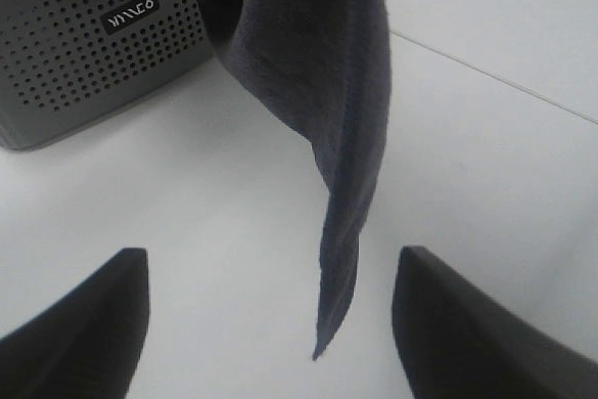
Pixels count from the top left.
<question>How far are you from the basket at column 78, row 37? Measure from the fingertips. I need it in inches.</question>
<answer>15 inches</answer>
